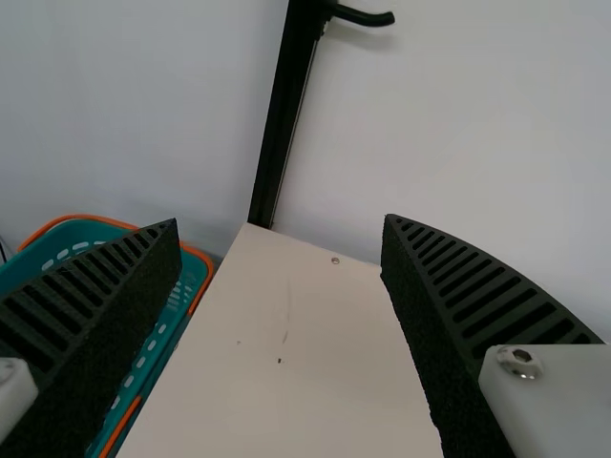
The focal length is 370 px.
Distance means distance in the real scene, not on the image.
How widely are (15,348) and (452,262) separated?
4.06 inches

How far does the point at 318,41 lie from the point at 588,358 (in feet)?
1.545

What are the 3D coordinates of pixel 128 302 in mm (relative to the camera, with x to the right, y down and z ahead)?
(-47, 21, 98)

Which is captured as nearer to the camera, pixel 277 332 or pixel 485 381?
pixel 485 381

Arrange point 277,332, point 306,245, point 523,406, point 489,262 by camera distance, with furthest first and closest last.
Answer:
point 306,245 > point 277,332 > point 489,262 > point 523,406

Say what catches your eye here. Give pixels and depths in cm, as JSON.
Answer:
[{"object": "hook", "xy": [363, 15], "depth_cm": 42.8}]

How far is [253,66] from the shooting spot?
523 millimetres

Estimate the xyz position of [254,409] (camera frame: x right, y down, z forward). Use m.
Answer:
(-0.060, 0.219, 0.433)

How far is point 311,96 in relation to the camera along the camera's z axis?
531 millimetres

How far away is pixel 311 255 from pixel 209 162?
0.780 feet

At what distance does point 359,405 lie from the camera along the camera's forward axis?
18.32 inches

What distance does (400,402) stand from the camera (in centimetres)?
48.2

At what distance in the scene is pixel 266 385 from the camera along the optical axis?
17.98 inches

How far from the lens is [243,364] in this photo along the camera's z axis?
46.7 cm

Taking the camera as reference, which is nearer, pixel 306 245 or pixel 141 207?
pixel 306 245

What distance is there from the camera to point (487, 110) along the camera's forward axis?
1.609 feet

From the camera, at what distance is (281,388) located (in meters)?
0.457

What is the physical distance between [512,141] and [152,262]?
0.532 metres
